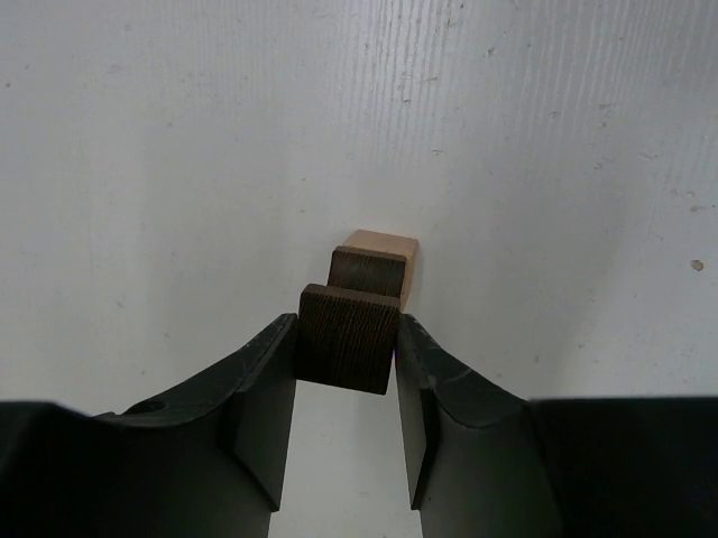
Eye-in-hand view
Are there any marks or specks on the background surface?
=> Yes, several small ones.
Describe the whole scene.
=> Two black gripper fingers reach in from the bottom of the view and hold a dark brown wooden block. Behind it are another dark brown block and a lighter tan one, lined up closely. The surface around them is pale and whitish, with small specks and scuff marks.
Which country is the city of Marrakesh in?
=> Marrakesh is in Morocco.
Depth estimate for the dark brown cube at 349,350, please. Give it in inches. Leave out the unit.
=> 5.2
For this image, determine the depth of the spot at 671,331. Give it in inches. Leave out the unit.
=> 7.7
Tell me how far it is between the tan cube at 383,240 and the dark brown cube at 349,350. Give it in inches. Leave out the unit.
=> 3.1
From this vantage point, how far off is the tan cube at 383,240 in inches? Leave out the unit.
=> 7.9
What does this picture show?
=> A black gripper holds a dark wooden block, with another dark block and a tan block just beyond it, over a pale, marked surface.
